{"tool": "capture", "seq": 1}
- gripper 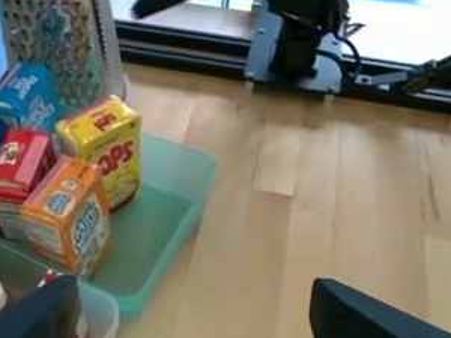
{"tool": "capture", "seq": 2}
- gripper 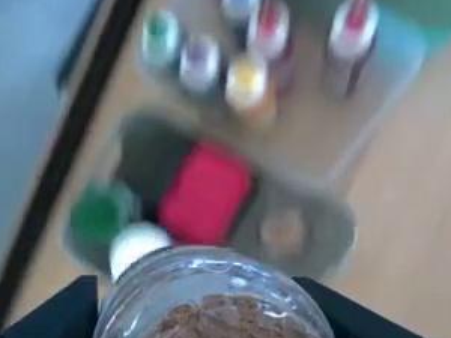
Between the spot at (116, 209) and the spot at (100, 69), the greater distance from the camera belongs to the spot at (100, 69).
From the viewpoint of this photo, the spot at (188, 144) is 363 millimeters away.
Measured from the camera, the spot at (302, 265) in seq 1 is 515 millimeters away.
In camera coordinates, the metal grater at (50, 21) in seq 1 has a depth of 509 millimeters.
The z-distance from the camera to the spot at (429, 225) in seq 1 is 570 millimeters.
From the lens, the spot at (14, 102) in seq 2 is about 1437 millimeters away.
